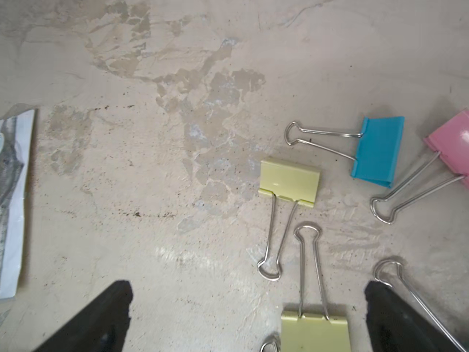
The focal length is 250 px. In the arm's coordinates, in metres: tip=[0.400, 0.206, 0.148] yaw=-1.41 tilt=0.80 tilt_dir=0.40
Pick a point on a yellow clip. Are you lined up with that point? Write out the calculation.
Yellow clip: at (316, 345)
Spot straight below the gripper: (283, 268)
Offset right in the image ≈ 0.025 m
Offset up in the image ≈ -0.049 m
Image right, in the arm's axes = (cos(yaw), sin(yaw)) = (cos(-1.41), sin(-1.41)) = (0.160, -0.987)
Image up, in the arm's axes = (-sin(yaw), cos(yaw)) = (0.987, 0.160)
Move = offset right * image right + offset up * image up = 0.025 * (0.160, -0.987) + (-0.049) * (0.987, 0.160) = (-0.044, -0.033) m
Goal = tip + move = (0.400, 0.206) + (-0.044, -0.033) = (0.356, 0.173) m
Distance to move = sqrt((-0.044)^2 + (-0.033)^2) = 0.055 m
Lined up (within 0.02 m)? 0.055 >= 0.02, so no
